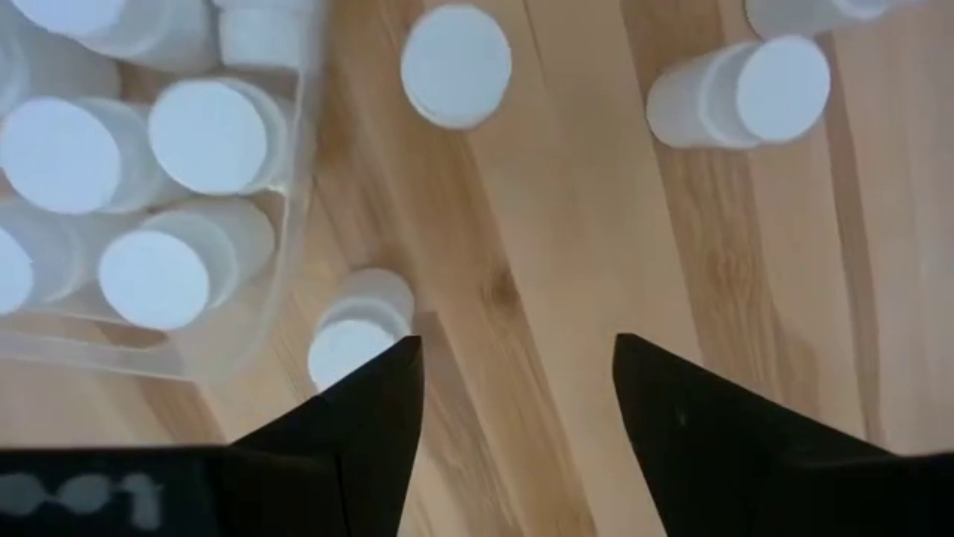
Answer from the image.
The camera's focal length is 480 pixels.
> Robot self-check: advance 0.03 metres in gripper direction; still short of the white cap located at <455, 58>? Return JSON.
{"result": true}
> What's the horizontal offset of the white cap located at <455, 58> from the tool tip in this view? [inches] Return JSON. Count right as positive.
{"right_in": -0.7}
